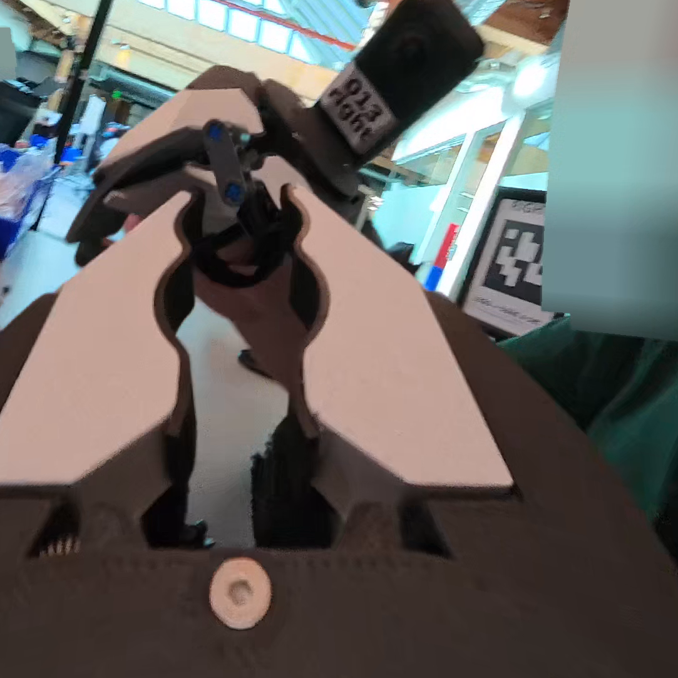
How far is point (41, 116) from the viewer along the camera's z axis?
363.8 centimetres

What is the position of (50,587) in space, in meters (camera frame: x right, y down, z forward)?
(-0.029, 0.024, 0.051)

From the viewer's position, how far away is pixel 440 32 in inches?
8.12

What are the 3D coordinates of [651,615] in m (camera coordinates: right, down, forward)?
(0.030, 0.026, 0.064)

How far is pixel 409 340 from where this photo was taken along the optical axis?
0.290ft

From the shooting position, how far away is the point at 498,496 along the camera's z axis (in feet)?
0.23

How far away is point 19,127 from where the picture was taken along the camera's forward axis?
2087 millimetres

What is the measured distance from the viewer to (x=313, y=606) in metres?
0.05

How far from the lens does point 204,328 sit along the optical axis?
599mm

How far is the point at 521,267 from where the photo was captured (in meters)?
1.08

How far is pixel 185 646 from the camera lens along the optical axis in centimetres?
5.0

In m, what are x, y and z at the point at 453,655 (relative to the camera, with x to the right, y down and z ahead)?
(0.009, 0.027, 0.054)
